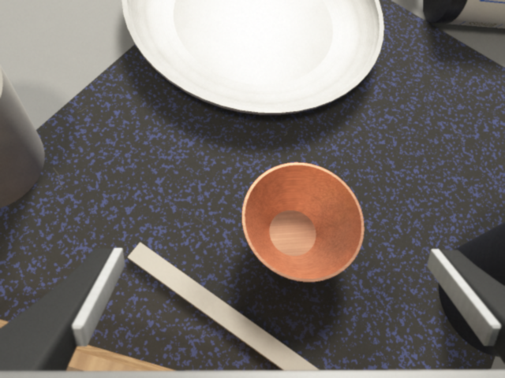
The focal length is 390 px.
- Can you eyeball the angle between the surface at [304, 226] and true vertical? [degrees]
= 90
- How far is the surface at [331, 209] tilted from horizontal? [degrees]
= 54
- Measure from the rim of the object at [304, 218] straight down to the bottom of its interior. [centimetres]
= 3.2
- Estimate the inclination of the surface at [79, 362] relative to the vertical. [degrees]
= 90
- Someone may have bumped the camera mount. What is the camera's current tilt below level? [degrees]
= 66
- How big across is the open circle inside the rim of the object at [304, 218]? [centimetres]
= 7.7
